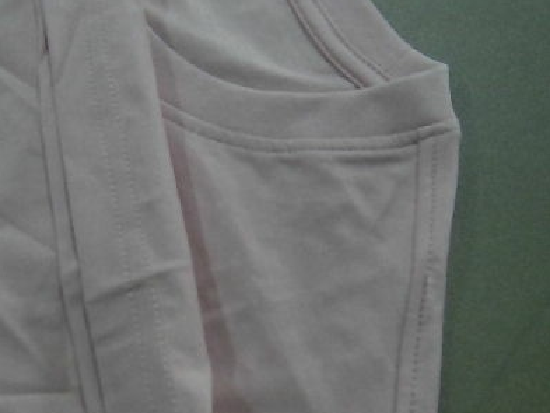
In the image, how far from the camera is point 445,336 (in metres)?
0.178

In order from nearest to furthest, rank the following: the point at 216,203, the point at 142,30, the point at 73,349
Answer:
the point at 73,349 < the point at 216,203 < the point at 142,30

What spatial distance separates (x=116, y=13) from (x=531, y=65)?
13.4 cm

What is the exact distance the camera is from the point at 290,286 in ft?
0.595

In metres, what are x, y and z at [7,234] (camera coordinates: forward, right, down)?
(0.185, -0.079, 0.008)

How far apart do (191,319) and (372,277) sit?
0.171 feet

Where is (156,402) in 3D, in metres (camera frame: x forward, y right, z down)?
(0.164, -0.031, 0.051)

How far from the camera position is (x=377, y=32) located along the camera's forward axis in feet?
0.718

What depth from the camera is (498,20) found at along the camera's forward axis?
22.3cm

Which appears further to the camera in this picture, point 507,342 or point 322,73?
point 322,73

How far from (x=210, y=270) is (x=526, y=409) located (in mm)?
91

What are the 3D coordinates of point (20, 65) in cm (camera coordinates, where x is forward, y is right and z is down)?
(20.9, -8.3, -4.6)

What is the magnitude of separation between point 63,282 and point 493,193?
0.128 meters

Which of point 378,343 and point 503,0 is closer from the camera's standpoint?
point 378,343

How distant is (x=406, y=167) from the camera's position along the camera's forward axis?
0.651ft

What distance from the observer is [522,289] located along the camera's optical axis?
18.5 centimetres

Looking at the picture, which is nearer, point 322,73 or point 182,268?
point 182,268

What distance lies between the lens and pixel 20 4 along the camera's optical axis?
0.219m

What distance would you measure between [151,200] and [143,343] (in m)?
0.043

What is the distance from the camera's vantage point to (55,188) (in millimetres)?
191

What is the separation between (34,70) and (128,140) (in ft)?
0.142

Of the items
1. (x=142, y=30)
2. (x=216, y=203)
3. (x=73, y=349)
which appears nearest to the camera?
(x=73, y=349)

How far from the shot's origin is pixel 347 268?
184mm
